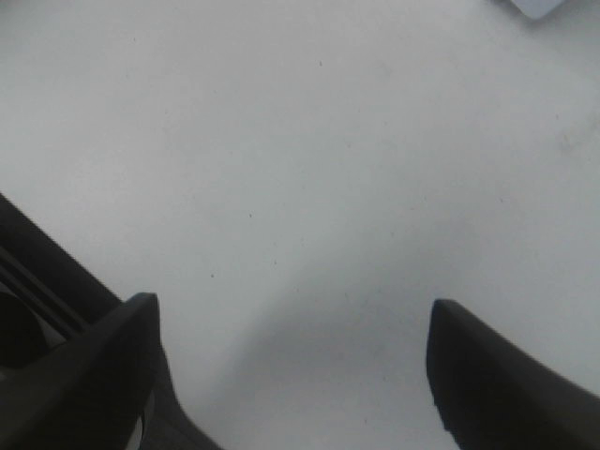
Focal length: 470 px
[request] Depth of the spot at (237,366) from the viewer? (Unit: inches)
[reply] 11
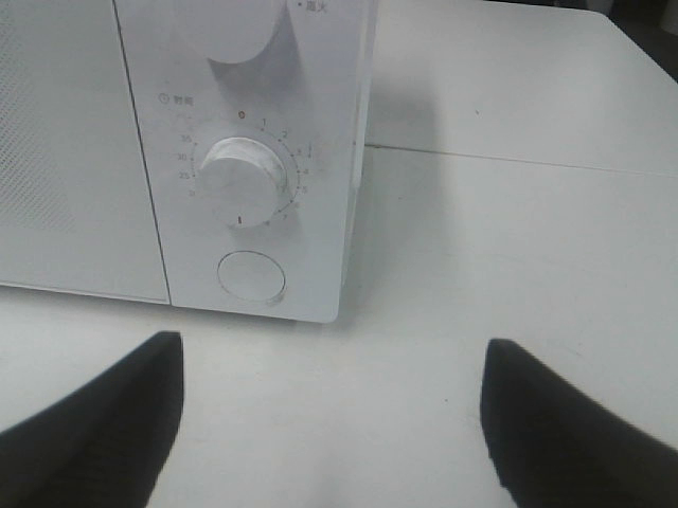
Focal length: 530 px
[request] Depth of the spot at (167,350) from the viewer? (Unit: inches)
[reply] 4
